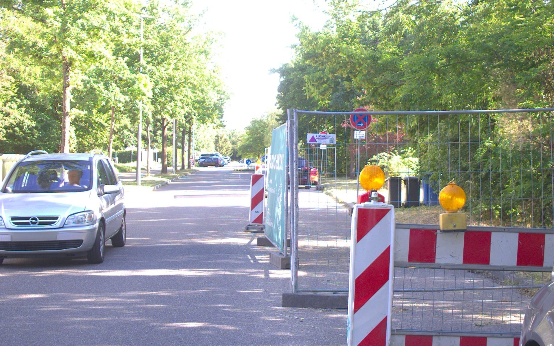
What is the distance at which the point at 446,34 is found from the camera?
60.5 feet

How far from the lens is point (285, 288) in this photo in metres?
11.6

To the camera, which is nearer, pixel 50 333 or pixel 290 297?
pixel 50 333

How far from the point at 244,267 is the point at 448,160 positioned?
41.0ft

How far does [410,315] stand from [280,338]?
1.97m

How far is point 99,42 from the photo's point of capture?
1371 inches

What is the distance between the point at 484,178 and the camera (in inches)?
758

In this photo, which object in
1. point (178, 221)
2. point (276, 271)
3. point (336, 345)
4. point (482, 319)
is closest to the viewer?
point (336, 345)

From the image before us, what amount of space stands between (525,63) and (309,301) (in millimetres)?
7119

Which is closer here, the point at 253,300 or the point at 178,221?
the point at 253,300

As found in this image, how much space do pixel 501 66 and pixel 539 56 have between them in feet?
7.61

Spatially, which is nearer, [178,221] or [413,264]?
[413,264]

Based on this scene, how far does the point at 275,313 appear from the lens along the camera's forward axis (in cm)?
966

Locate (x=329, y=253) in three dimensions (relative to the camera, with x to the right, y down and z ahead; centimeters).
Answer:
(88, 135, 1607)

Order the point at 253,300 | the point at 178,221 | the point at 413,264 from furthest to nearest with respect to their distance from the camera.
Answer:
the point at 178,221 → the point at 253,300 → the point at 413,264

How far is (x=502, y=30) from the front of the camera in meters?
15.0

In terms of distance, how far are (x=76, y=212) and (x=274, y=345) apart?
6771 millimetres

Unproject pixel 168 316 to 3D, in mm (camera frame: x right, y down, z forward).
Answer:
(-1029, 1405, 9539)

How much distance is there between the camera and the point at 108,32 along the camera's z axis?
97.6 ft

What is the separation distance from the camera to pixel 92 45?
33.6m

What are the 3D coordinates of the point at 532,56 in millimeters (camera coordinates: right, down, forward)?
(3892, -1702, 14961)

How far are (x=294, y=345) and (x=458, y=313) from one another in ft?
8.25

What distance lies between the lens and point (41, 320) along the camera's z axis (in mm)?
9352
